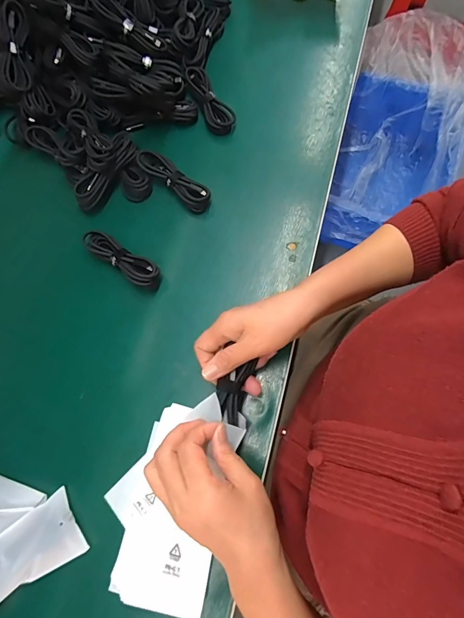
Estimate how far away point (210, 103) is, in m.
0.48
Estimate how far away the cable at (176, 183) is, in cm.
45.6
